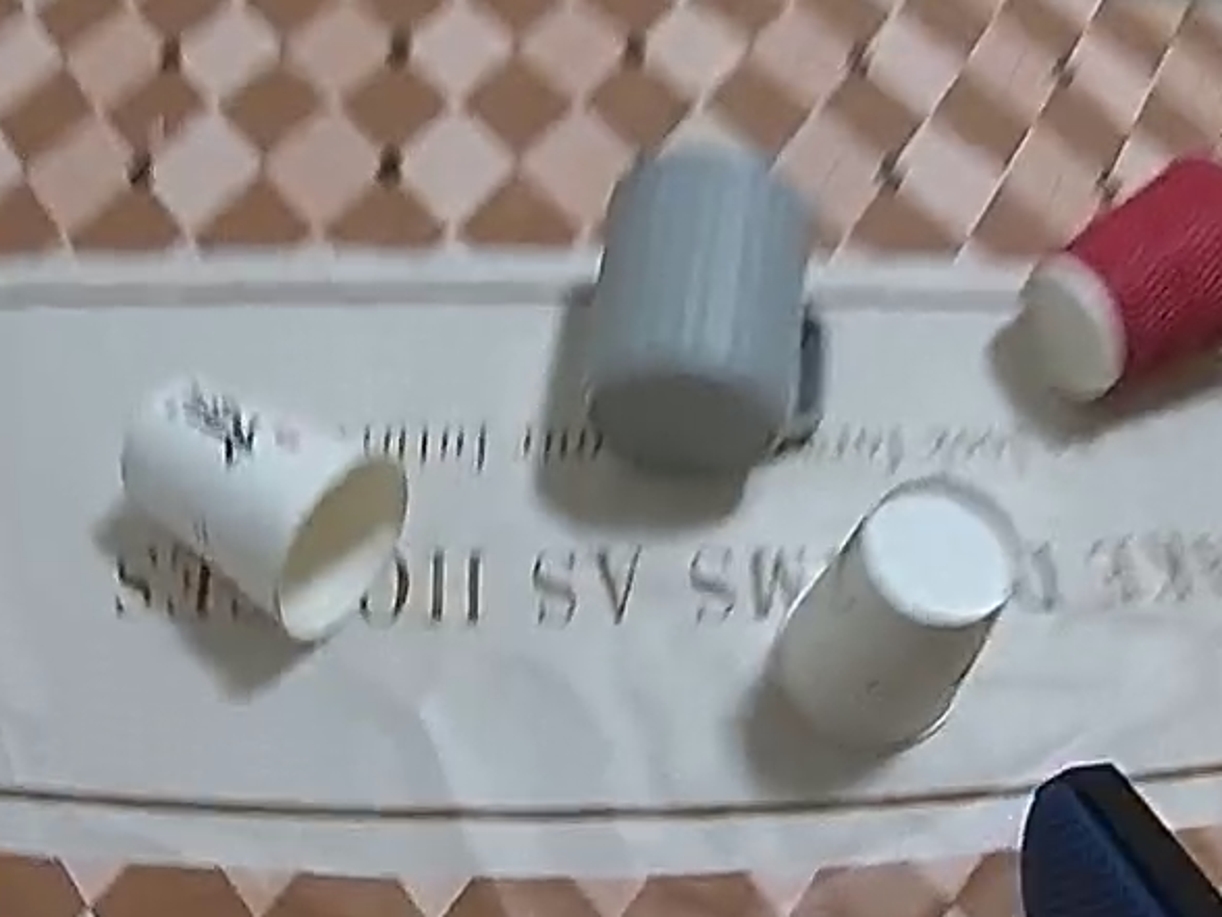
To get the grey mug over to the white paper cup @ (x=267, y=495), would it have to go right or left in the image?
left
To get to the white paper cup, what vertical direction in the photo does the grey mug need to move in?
down
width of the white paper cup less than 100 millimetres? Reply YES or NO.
YES
